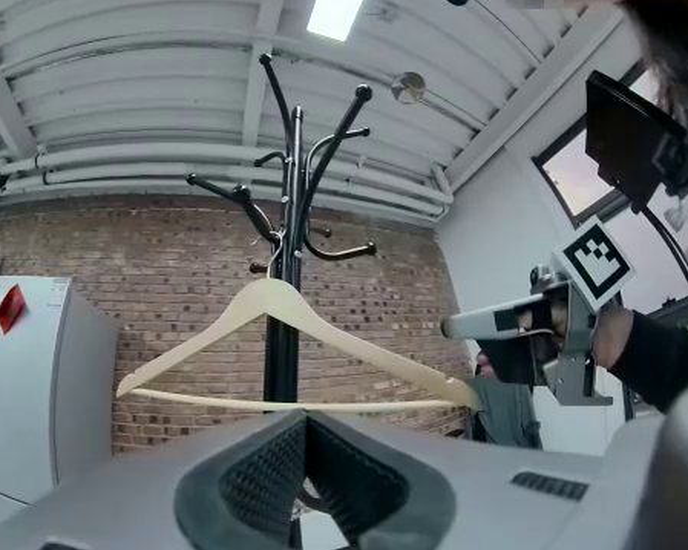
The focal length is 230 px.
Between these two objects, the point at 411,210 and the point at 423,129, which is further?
the point at 411,210

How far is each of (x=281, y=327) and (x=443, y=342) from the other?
200.6 cm

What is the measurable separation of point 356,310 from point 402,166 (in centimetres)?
157.0

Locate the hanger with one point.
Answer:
(278, 313)

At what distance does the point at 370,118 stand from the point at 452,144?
3.019 feet

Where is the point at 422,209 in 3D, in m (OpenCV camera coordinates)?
(0.778, -0.656, 2.277)

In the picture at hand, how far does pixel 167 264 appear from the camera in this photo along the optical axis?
48.80 inches

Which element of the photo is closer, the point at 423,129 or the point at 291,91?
the point at 291,91

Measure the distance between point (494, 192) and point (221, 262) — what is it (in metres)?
2.48

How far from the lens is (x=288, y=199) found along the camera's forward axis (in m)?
0.37

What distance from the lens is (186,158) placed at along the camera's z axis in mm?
1382

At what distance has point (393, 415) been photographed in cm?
142.5

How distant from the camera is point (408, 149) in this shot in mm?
2111

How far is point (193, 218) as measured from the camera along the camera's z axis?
1.47m

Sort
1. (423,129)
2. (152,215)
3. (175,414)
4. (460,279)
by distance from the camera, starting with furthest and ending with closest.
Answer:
(460,279)
(423,129)
(152,215)
(175,414)

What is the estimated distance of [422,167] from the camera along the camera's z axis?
2.34 meters

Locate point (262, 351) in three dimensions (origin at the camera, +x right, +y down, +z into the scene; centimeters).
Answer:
(-47.8, 45.5, 126.4)

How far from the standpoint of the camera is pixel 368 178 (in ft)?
5.97

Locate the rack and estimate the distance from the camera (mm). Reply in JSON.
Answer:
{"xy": [288, 204], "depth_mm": 362}
